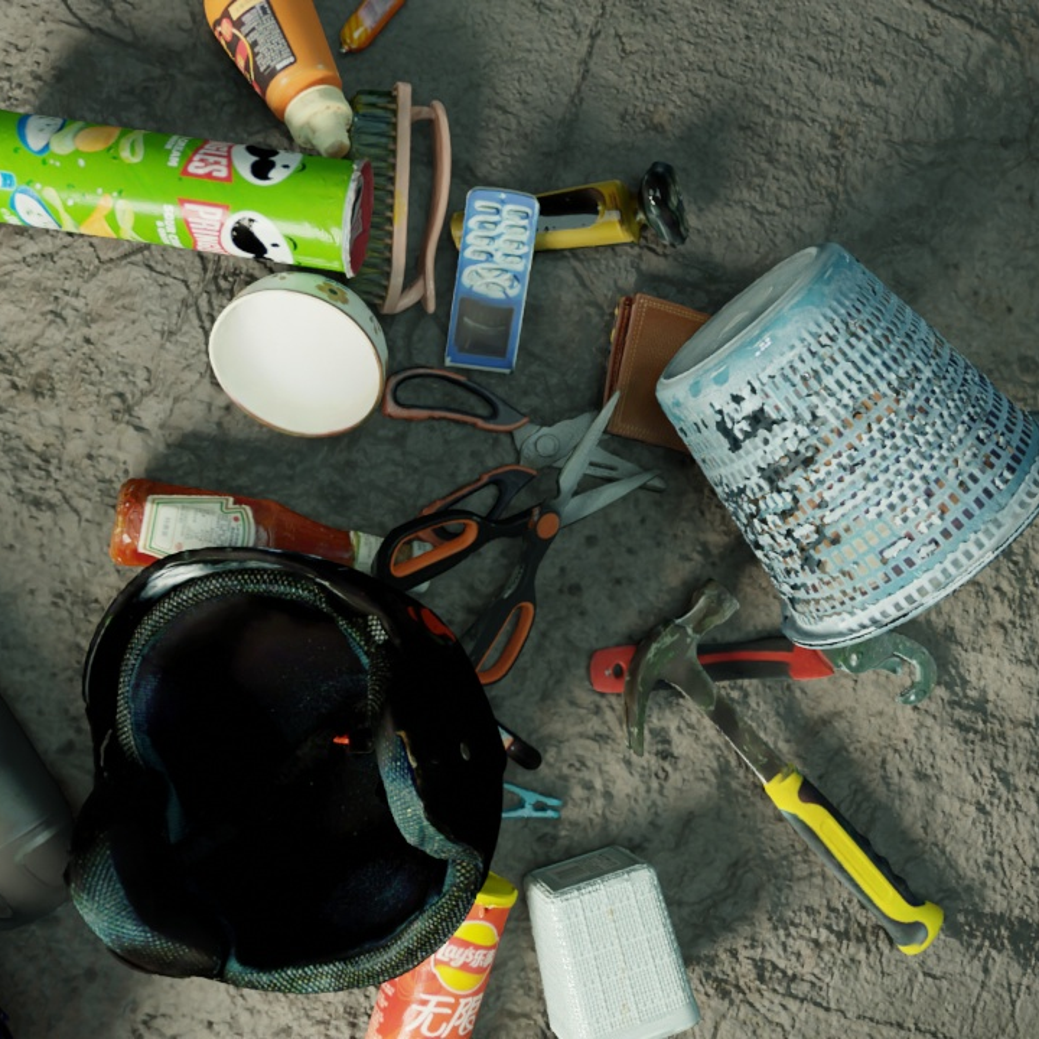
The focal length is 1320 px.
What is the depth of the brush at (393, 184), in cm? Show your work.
Opposite edges: (400, 81), (403, 311)
Real size across the line of sight ≈ 15.2 cm
Apparent size = √((403 − 400)² + (311 − 81)²) = 230 px
Distance = focal length × real size / apparent size = 1320 × 15.2 / 230 = 87.2 cm
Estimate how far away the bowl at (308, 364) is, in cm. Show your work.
Opposite edges: (207, 353), (387, 353)
Real size across the line of sight ≈ 11.7 cm
Apparent size = 387 − 207 = 180 px
Distance = focal length × real size / apparent size = 1320 × 11.7 / 180 = 85.8 cm
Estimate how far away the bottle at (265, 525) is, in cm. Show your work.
Opposite edges: (111, 529), (381, 537)
Real size across the line of sight ≈ 17.6 cm
Apparent size = √((381 − 111)² + (537 − 529)²) = 270 px
Distance = focal length × real size / apparent size = 1320 × 17.6 / 270 = 86.0 cm
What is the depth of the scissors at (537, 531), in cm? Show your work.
Opposite edges: (419, 585), (615, 393)
Real size across the line of sight ≈ 18.5 cm
Apparent size = √((615 − 419)² + (585 − 393)²) = 274 px
Distance = focal length × real size / apparent size = 1320 × 18.5 / 274 = 89.1 cm
